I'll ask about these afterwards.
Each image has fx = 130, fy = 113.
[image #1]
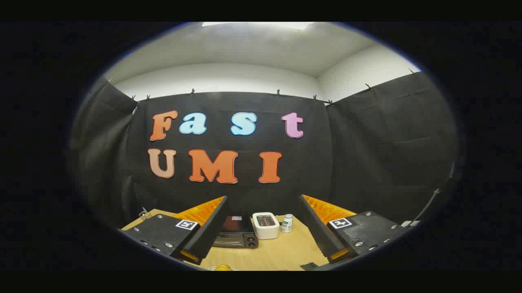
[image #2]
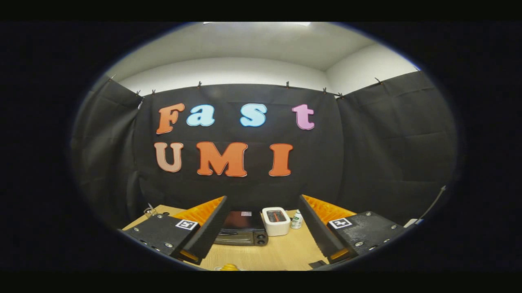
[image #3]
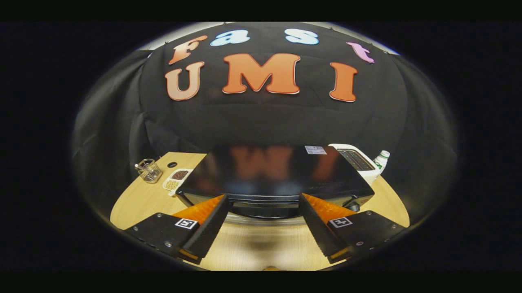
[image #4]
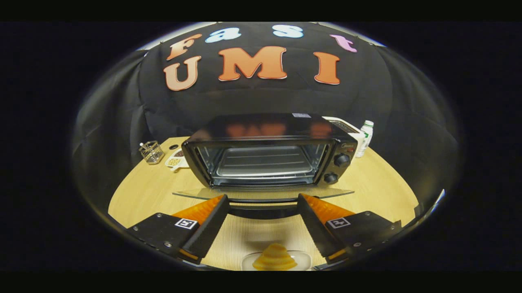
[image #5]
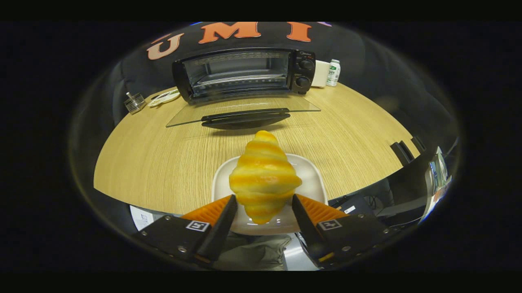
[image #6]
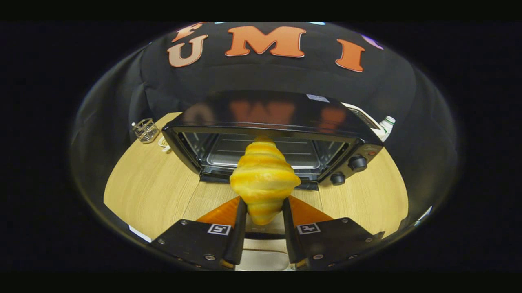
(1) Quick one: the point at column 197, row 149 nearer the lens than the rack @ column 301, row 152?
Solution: yep
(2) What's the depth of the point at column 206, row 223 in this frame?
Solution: about 2.9 inches
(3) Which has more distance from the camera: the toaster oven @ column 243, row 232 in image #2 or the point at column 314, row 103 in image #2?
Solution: the point at column 314, row 103 in image #2
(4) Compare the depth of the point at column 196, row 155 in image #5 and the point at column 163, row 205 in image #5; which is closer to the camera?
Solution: the point at column 163, row 205 in image #5
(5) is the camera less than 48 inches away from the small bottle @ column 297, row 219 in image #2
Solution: yep
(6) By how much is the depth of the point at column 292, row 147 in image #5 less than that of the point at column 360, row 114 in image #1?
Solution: 25.2 inches
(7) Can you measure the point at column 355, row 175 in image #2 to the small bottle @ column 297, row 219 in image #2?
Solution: about 28.1 inches
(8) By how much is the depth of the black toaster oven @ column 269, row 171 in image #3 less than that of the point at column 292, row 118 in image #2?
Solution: 30.7 inches
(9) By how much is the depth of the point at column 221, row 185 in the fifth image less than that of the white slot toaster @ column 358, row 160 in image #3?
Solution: 8.6 inches
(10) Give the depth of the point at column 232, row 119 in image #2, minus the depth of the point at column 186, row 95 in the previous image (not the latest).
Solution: 27.7 inches
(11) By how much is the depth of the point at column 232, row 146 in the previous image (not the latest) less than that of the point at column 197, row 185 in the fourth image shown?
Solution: 5.9 inches
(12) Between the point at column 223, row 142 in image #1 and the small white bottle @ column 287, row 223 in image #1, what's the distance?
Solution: about 31.7 inches
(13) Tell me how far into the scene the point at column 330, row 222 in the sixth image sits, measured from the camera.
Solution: about 2.8 inches
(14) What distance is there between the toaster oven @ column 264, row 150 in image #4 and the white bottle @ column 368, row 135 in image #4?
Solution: about 16.7 inches
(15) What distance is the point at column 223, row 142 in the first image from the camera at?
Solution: about 40.0 inches
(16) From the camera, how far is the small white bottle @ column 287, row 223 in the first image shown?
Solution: about 24.9 inches
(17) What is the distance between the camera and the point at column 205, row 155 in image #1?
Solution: about 38.8 inches
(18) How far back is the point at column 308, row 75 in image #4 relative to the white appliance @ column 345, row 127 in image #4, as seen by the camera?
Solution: about 7.0 inches
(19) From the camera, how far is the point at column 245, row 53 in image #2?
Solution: about 59.3 inches
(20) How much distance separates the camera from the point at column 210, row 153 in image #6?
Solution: about 11.8 inches
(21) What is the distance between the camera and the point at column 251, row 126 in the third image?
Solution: about 29.6 inches
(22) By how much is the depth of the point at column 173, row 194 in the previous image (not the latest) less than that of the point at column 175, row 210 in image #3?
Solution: 7.0 inches
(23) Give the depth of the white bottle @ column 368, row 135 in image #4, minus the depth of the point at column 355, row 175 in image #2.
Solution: -20.6 inches
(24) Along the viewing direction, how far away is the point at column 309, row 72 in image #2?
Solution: about 68.6 inches
